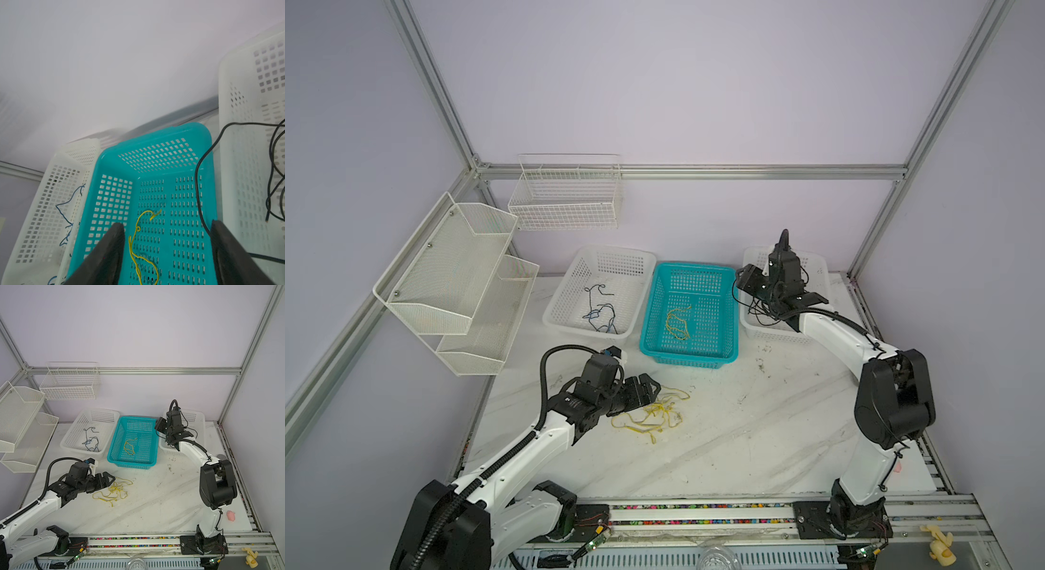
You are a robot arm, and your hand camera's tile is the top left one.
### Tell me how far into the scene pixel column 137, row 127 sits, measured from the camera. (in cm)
Somewhere near 43.9 centimetres.

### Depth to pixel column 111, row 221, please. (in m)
Around 0.353 metres.

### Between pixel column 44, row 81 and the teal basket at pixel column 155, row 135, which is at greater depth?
I think pixel column 44, row 81.

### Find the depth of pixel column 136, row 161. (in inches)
About 14.2 inches from the camera.

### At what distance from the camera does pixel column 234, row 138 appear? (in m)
Looks like 0.196 metres.

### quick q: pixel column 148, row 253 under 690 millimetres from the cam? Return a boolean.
True

